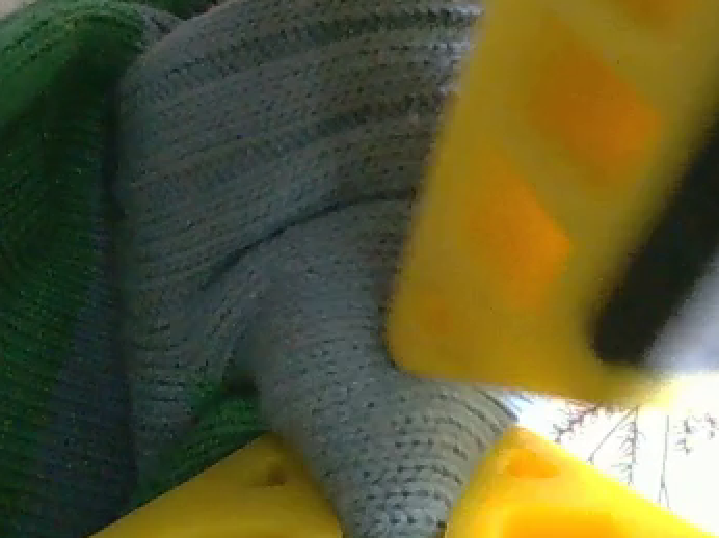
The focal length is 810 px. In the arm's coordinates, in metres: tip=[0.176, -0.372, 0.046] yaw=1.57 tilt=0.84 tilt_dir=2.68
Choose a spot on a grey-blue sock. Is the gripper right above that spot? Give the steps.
Grey-blue sock: pixel (267, 287)
Where the gripper would land: (293, 466)
Gap right in the picture ≈ -0.019 m
Gap up in the picture ≈ 0.020 m
Picture right, in the arm's axes = (cos(yaw), sin(yaw)) = (cos(1.57), sin(1.57)) = (0.001, 1.000)
Picture up, in the arm's axes = (-sin(yaw), cos(yaw)) = (-1.000, 0.001)
Move = gap right × picture right + gap up × picture up = -0.019 × (0.001, 1.000) + 0.020 × (-1.000, 0.001) = (-0.020, -0.019) m
Target = tip + move = (0.176, -0.372) + (-0.020, -0.019) = (0.156, -0.391) m
Length of the move = √((-0.020)² + (-0.019)²) = 0.028 m
Lined up (within 0.02 m)? 0.028 ≥ 0.02, so no
